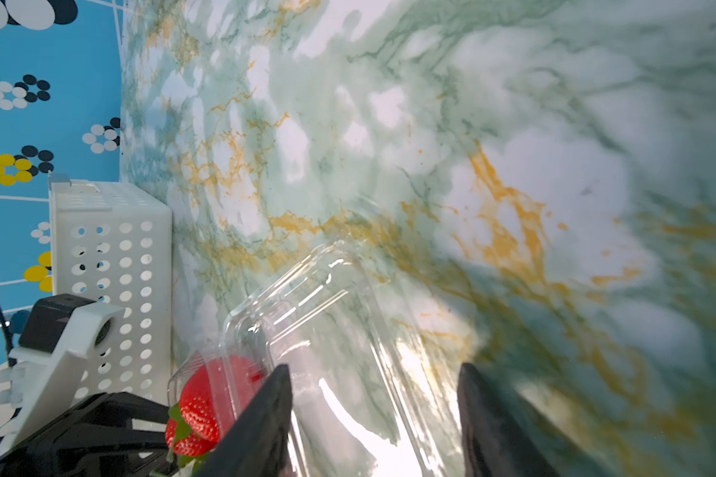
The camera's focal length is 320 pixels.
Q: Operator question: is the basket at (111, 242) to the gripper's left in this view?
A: Yes
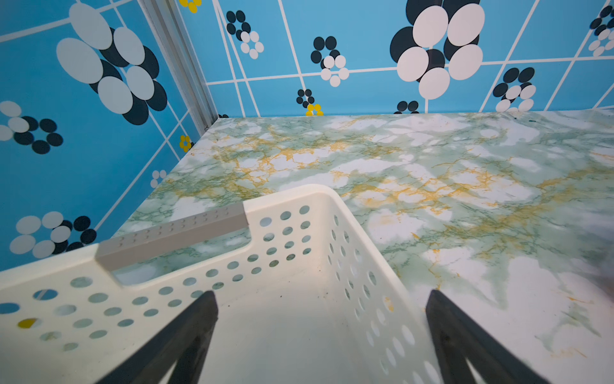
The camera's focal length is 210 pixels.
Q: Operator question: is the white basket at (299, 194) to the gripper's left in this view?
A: Yes
